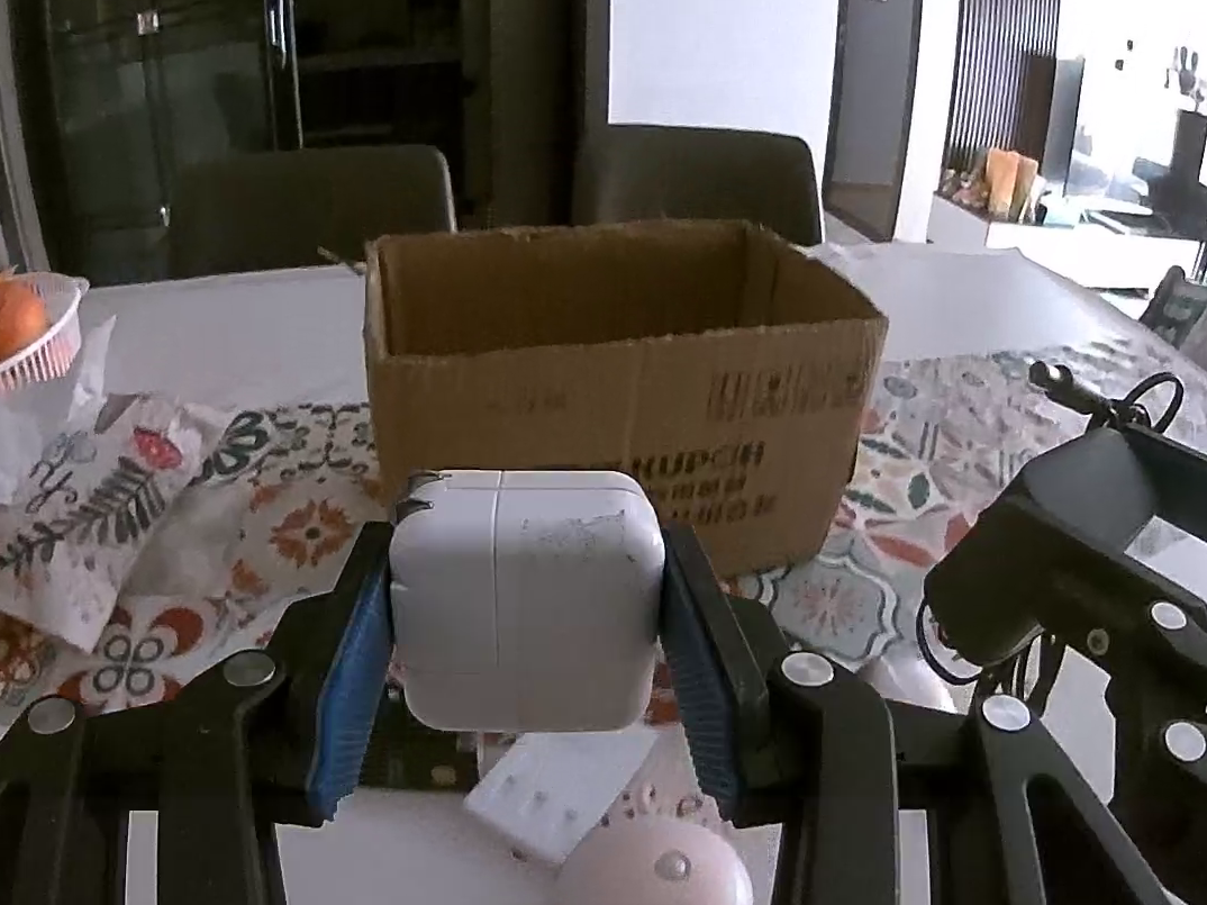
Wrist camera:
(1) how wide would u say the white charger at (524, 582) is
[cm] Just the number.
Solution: 4.1
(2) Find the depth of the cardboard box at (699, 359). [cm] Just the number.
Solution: 26.8
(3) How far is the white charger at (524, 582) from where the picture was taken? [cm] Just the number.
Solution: 10.0
